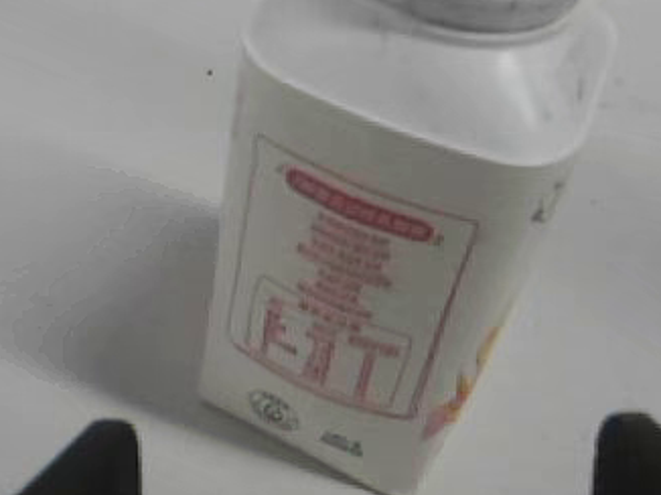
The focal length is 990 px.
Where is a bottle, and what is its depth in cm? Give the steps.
Pixel: (424, 61)
Edges: (242, 68), (554, 209)
Span in the image = √((554 - 242)² + (209 - 68)²) = 342 px
Actual span ≈ 5.4 cm
Depth = focal length · actual span / span in the image = 990 · 5.4 / 342 = 15.6 cm
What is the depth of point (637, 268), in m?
0.263
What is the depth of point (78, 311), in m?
0.229
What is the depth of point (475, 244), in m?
0.156
